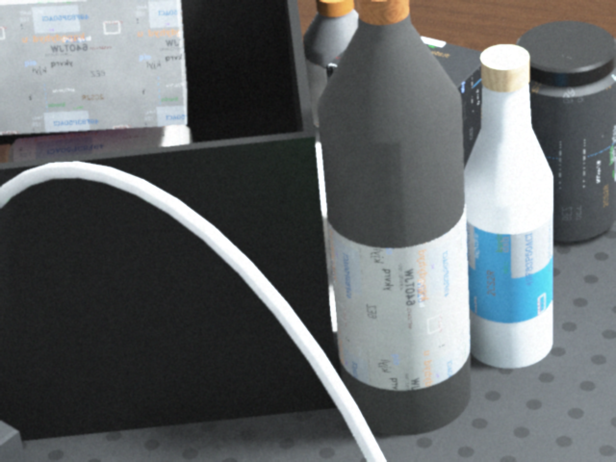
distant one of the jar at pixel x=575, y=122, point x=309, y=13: Point x=309, y=13
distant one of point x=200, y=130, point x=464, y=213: Point x=200, y=130
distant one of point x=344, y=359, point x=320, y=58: Point x=320, y=58
